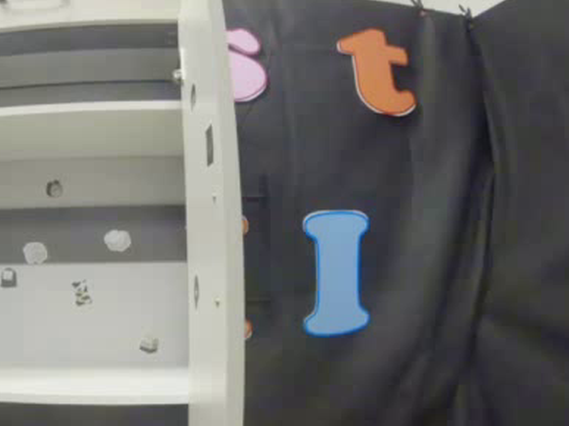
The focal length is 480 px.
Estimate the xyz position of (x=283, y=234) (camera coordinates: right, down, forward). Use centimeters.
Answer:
(-0.2, 5.5, 110.4)

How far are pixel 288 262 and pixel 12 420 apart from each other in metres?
0.732

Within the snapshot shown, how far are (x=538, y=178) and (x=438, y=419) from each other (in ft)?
2.560

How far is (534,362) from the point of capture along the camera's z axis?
105.4 cm

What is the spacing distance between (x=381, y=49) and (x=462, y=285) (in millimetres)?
757

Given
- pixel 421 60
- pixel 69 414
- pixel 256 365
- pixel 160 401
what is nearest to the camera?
pixel 160 401

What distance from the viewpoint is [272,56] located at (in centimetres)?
119.3

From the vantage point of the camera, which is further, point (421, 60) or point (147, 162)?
point (421, 60)

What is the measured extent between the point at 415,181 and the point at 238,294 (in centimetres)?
94.2

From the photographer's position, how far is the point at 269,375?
105.7 cm

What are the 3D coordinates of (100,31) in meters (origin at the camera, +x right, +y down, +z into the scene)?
(-0.263, -0.333, 0.653)

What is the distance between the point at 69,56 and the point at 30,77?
12.3 cm

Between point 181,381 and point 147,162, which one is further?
point 147,162

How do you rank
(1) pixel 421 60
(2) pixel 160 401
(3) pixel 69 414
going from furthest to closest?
(1) pixel 421 60 > (3) pixel 69 414 > (2) pixel 160 401

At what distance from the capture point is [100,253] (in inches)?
34.38

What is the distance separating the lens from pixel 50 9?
0.598 m

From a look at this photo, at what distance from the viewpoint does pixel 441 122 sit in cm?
125.5

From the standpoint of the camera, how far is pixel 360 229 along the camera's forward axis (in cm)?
115.9

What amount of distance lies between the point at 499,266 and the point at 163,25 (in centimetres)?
103.2

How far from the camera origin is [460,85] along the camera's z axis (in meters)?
1.285

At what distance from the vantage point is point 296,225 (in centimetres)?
111.6

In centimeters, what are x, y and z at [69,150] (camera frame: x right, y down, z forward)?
(-39.0, -14.1, 80.7)

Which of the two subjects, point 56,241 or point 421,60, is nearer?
point 56,241
